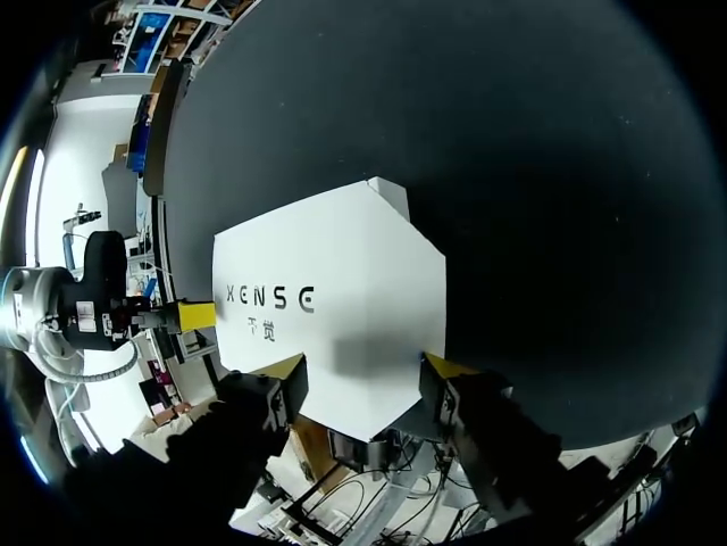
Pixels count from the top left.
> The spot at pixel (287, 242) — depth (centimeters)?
14.3 centimeters.
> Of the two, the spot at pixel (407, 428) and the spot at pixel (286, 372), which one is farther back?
The spot at pixel (407, 428).
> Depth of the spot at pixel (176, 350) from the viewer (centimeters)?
97.1 centimeters.
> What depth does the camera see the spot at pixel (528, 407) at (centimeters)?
11.4 centimeters.
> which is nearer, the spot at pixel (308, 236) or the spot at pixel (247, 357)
The spot at pixel (308, 236).
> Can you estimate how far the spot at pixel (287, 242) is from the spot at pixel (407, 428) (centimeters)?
17.3 centimeters.
